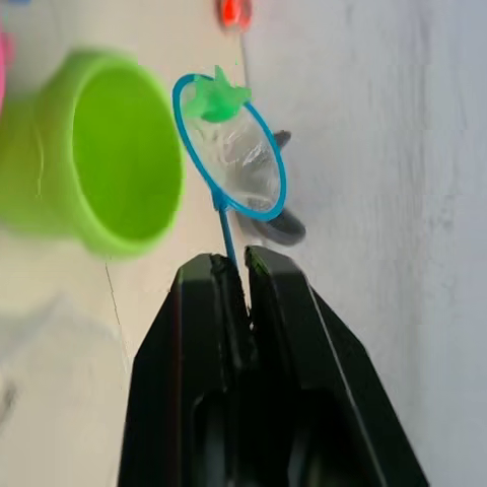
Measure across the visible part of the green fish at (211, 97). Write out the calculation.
Actual size ≈ 2.5 cm
Edges: (194, 84), (235, 115)
Size in pixels = √((235 − 194)² + (115 − 84)²) = 51 px
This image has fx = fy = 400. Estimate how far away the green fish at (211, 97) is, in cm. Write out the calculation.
Depth = focal length × actual size / size in pixels = 400 × 2.5 / 51 = 19.6 cm
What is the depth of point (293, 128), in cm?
67.4
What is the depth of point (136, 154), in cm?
26.1
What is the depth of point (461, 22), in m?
0.503
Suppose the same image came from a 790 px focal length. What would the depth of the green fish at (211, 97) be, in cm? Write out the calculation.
Depth = focal length × actual size / size in pixels = 790 × 2.5 / 51 = 38.7 cm
